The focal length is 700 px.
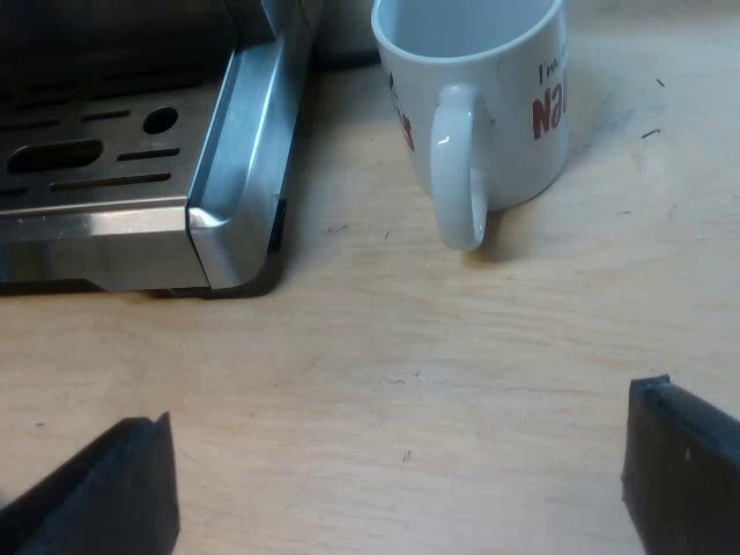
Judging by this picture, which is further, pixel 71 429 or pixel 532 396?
pixel 71 429

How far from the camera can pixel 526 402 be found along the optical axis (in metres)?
0.292

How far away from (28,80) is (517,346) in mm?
318

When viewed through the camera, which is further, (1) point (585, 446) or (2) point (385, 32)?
(2) point (385, 32)

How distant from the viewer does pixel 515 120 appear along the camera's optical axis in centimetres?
30.2

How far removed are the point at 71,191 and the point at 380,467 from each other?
20.0 cm

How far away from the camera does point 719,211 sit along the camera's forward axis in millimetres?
323

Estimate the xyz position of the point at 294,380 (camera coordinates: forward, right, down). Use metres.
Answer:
(0.324, -0.040, 0.042)

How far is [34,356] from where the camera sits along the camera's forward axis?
1.212ft

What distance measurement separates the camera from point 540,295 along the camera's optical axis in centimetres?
31.9

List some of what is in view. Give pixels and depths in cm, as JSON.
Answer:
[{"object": "mug", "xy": [474, 104], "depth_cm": 28.4}]

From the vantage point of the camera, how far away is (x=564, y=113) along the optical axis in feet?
1.081

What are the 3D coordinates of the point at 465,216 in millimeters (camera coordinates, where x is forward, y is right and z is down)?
(290, 35, -30)

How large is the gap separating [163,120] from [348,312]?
141 millimetres

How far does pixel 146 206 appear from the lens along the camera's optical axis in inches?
12.78

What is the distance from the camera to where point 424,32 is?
337 mm

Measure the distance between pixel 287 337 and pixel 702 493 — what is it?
0.266 meters
